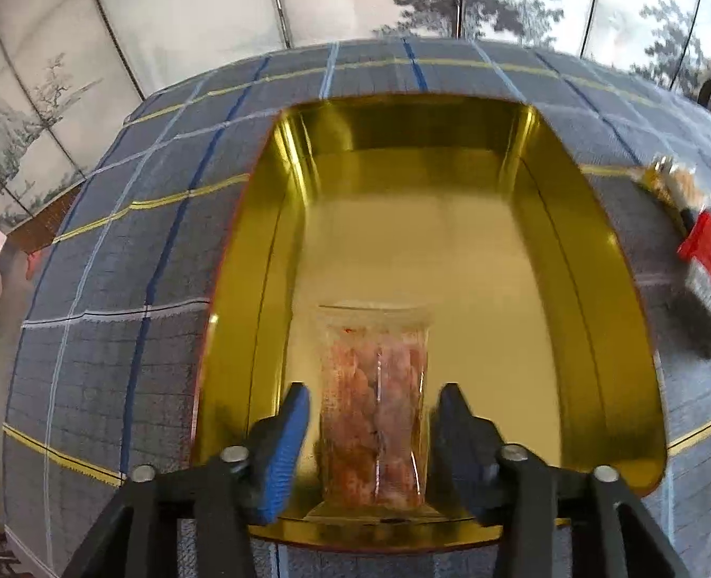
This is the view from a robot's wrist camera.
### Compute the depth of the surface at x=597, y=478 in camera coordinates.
Looks like 5.4 centimeters.

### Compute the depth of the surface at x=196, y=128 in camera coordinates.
Looks like 30.3 centimeters.

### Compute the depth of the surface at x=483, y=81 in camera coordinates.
Looks like 29.2 centimeters.

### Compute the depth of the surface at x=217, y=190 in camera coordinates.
Looks like 23.4 centimeters.

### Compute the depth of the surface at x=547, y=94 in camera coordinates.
Looks like 27.5 centimeters.

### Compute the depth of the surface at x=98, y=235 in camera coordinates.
Looks like 23.9 centimeters.

